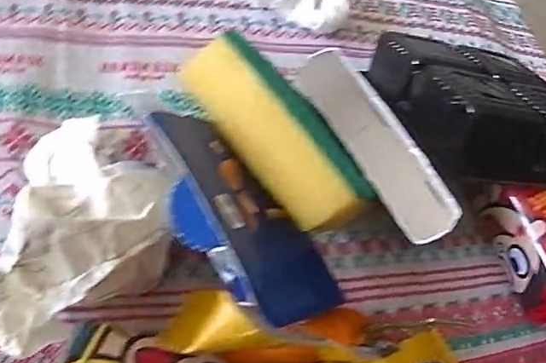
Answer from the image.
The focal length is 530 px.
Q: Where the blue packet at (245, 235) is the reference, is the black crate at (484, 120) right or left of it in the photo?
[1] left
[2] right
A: 2
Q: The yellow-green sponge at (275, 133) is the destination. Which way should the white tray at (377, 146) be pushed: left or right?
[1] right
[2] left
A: 2
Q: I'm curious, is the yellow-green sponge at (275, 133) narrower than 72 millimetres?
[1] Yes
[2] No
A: 1
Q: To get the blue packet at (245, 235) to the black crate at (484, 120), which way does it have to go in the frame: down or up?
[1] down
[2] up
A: 2
